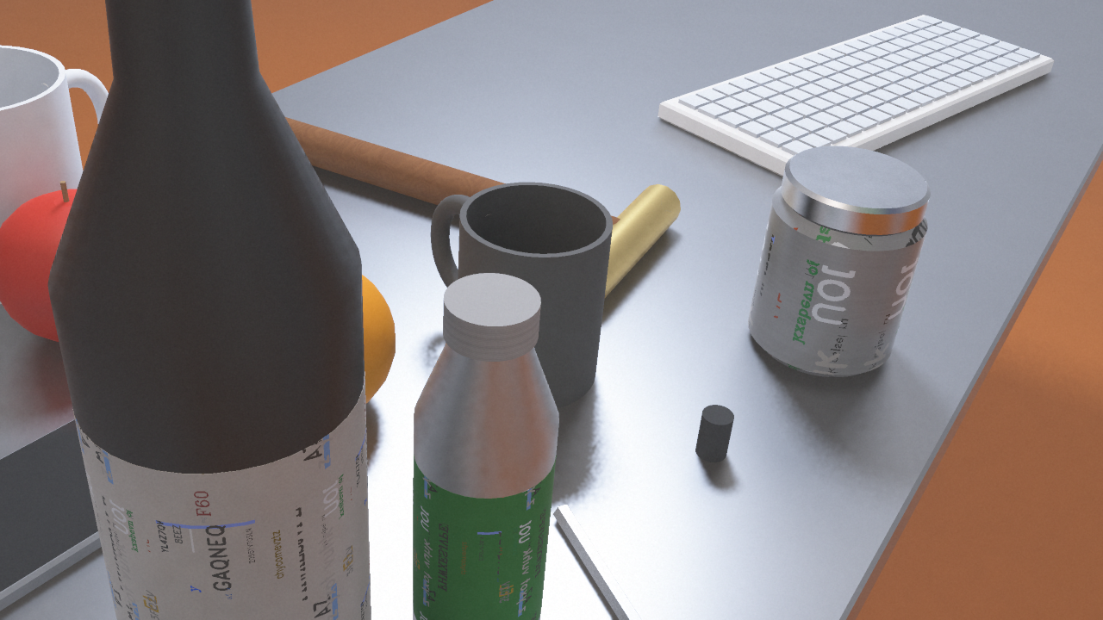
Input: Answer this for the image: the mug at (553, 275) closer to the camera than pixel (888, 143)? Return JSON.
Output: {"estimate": true}
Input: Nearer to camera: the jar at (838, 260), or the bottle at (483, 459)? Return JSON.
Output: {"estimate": "bottle"}
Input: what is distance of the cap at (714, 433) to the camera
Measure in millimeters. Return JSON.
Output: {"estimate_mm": 512}
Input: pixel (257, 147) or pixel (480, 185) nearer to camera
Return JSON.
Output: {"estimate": "pixel (257, 147)"}
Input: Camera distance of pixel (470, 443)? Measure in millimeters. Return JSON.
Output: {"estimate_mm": 353}
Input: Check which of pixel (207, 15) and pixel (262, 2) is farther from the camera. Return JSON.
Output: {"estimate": "pixel (262, 2)"}
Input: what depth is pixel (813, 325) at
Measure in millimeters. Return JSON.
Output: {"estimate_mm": 563}
